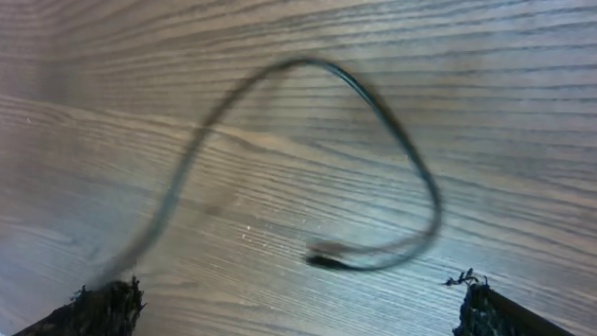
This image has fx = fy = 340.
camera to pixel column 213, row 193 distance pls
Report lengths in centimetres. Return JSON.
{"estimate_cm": 29.3}
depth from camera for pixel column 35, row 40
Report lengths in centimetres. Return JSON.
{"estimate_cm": 32.2}
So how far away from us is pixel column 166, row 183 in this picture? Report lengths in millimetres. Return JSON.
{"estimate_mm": 313}
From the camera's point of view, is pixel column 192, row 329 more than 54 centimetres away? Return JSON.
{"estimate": false}
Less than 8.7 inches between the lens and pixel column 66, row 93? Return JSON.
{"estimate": false}
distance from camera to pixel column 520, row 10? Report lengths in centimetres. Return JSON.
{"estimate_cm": 17.2}
